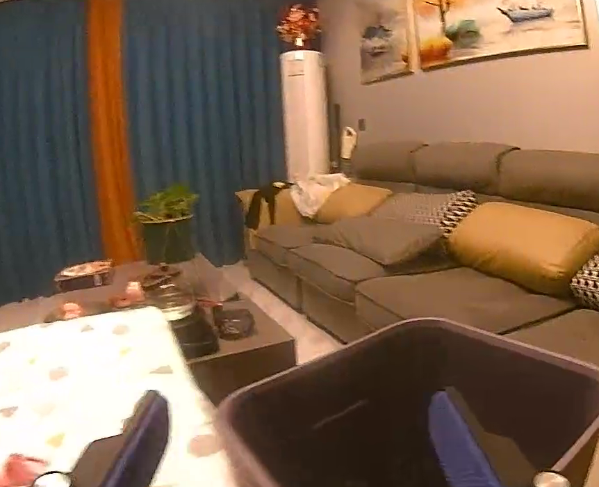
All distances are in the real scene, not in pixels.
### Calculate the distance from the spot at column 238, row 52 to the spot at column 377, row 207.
192 cm

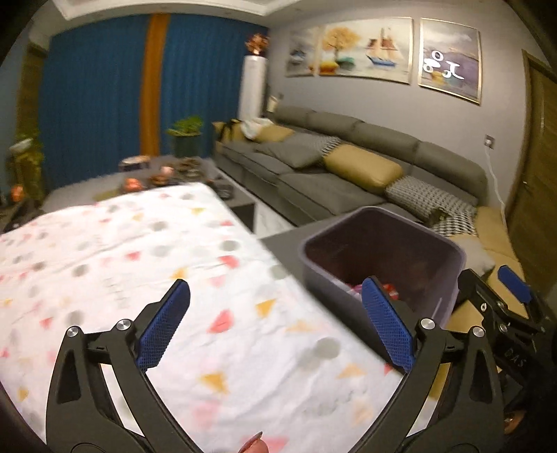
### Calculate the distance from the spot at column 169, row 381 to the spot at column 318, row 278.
22 cm

